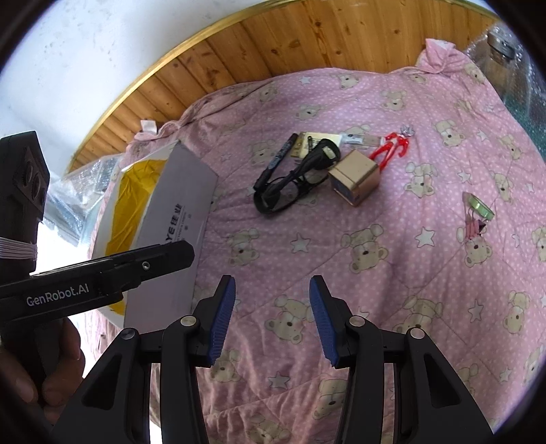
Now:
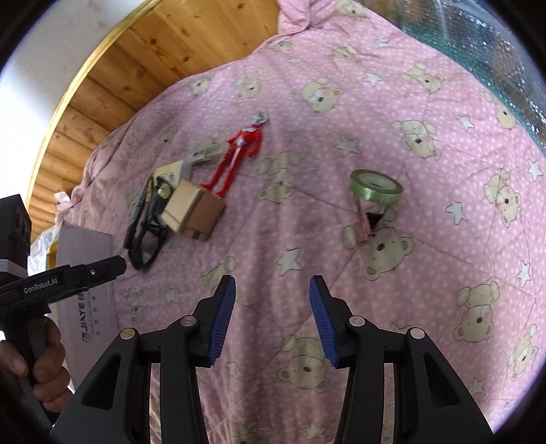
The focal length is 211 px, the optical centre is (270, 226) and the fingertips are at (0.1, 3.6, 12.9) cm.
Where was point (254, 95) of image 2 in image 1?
[397, 110]
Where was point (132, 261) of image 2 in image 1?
[258, 203]
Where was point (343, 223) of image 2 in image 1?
[457, 225]
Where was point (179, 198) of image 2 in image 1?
[355, 163]
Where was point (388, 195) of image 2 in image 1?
[488, 214]
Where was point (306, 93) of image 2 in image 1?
[440, 127]
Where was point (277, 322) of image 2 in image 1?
[407, 283]
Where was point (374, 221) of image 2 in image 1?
[479, 227]
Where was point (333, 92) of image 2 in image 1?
[459, 135]
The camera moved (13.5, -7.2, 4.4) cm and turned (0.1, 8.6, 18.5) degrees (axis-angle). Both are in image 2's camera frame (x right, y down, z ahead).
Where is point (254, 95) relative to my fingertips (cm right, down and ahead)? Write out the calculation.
In image 1: (397, 110)
Lens distortion: too large to triangulate
Depth by eye ~ 26.9 cm
Right of the camera ~ -2.4 cm
Down from the camera ~ -19.3 cm
From the fingertips = (right, down, depth) - fingertips = (-2.4, -19.3, 26.9) - (0.1, 3.6, 12.9) = (-2.5, -22.9, 14.0) cm
Between the fingers? no
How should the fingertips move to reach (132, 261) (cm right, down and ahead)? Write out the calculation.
In image 1: (258, 203)
Lens distortion: too large to triangulate
Depth by eye ~ 26.8 cm
Right of the camera ~ -21.0 cm
Down from the camera ~ 5.4 cm
From the fingertips = (right, down, depth) - fingertips = (-21.0, 5.4, 26.8) - (0.1, 3.6, 12.9) = (-21.1, 1.8, 13.9) cm
Between the fingers? no
